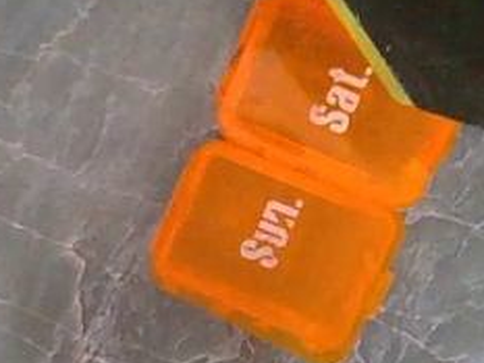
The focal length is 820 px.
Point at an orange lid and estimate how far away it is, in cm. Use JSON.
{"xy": [260, 243], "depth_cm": 14.0}
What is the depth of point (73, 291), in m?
0.17
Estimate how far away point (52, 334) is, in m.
0.18
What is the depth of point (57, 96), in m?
0.17
